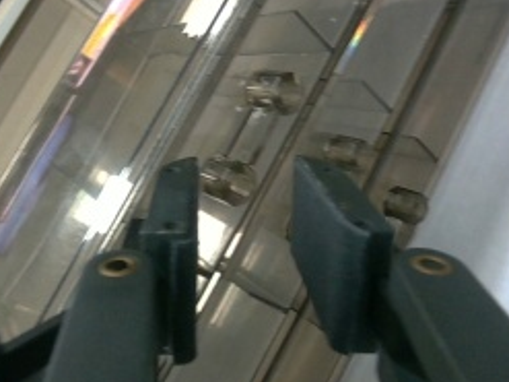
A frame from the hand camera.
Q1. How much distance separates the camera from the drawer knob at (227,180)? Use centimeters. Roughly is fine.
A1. Approx. 10 cm.

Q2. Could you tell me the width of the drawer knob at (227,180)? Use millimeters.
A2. Approx. 11 mm.

